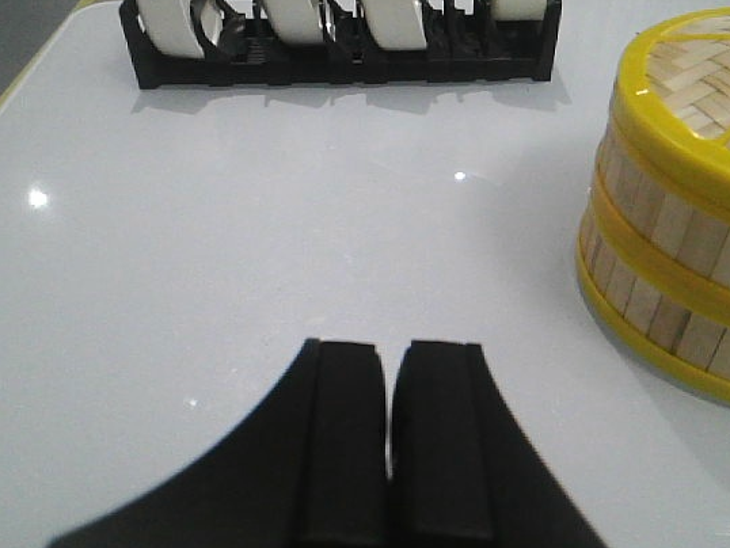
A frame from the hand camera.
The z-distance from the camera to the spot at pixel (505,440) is 9.2cm.
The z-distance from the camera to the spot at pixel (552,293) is 44.0cm.
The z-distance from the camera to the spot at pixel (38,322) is 44.2cm.
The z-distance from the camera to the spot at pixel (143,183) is 54.7cm.
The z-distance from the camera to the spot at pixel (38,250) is 49.3cm.
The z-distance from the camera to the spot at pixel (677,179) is 31.9cm.
